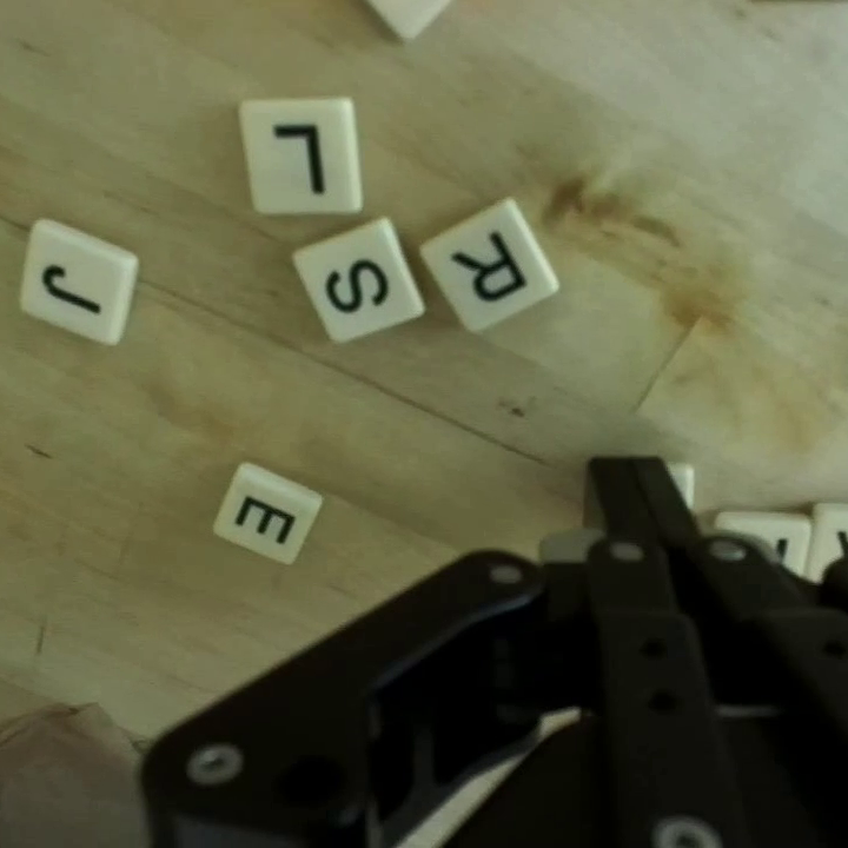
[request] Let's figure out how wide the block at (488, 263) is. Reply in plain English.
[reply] Probably around 1.9 centimetres.
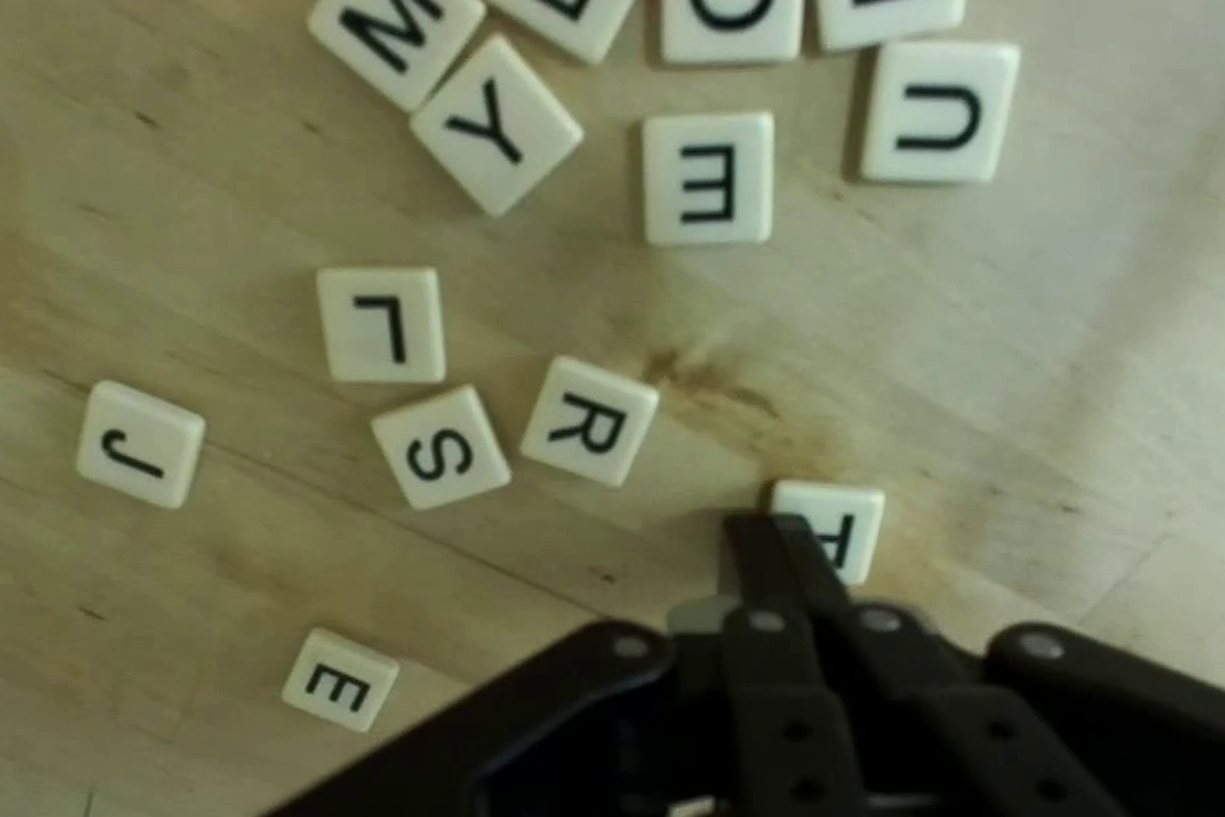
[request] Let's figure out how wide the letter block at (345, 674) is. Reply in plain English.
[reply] Probably around 1.9 centimetres.
